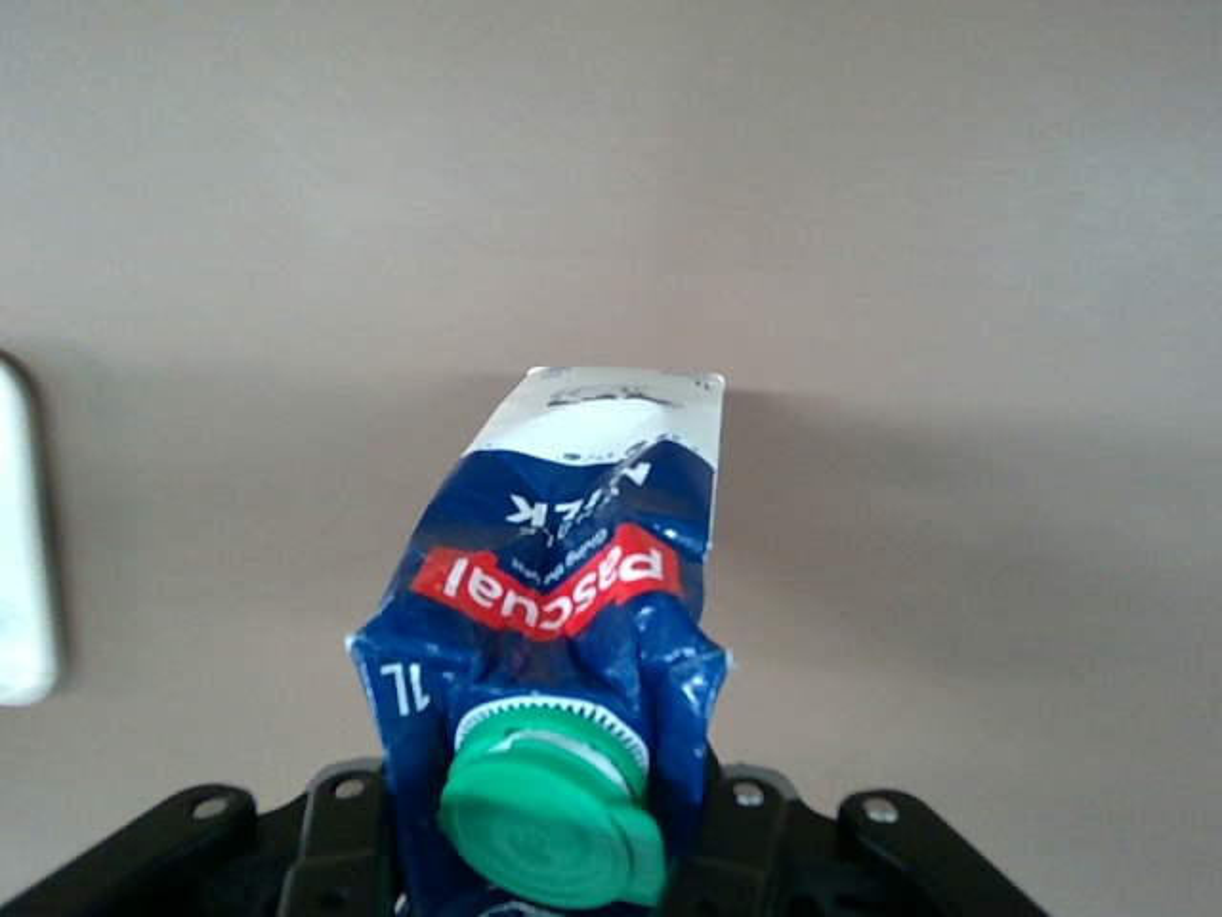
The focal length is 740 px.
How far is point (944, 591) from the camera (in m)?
0.386
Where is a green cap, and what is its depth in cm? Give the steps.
Location: (545, 816)
Edges: (442, 807), (640, 807)
Apparent size = 640 - 442 = 198 px
Physical size: about 3.0 cm
Distance = focal length * physical size / apparent size = 740 * 3.0 / 198 = 11.2 cm
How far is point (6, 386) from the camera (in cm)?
40.8
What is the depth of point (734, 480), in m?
0.384
